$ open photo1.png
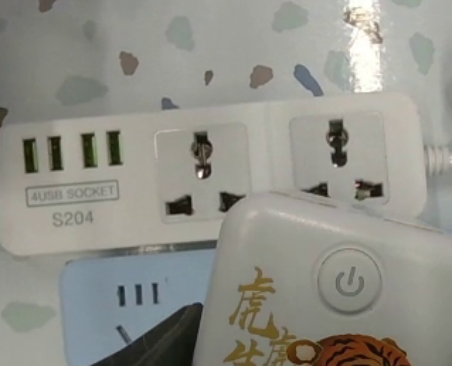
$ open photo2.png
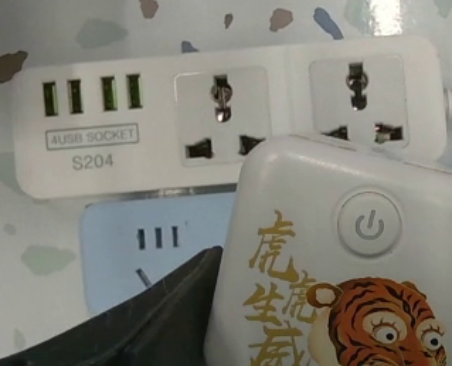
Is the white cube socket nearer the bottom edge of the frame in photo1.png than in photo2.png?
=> Yes.
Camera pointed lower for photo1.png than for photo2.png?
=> No.
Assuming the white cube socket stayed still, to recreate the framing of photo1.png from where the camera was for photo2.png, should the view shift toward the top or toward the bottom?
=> Toward the top.
